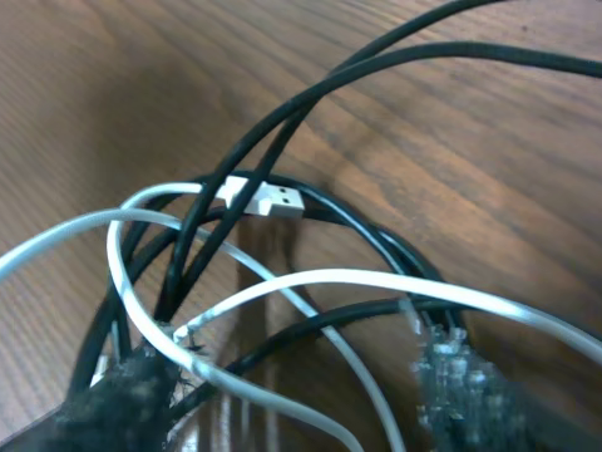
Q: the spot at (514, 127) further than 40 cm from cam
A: nope
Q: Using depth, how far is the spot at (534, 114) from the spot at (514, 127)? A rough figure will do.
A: Close to 1 cm.
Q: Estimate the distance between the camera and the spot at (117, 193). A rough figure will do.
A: Somewhere near 17 cm.
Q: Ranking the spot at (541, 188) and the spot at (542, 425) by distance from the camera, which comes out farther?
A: The spot at (541, 188), by depth.
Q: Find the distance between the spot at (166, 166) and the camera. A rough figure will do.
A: Close to 18 cm.
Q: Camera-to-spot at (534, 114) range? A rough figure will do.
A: Approximately 16 cm.
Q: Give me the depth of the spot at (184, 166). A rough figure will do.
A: About 18 cm from the camera.
